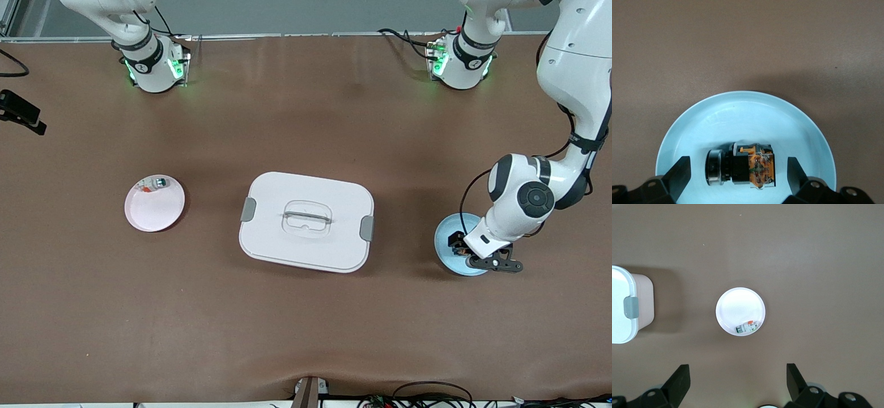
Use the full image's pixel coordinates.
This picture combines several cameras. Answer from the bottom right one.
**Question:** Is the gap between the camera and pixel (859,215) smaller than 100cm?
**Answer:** yep

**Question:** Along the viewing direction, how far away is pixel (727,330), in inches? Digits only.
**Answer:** 24.5

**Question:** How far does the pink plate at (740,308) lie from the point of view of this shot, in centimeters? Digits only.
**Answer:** 61.9

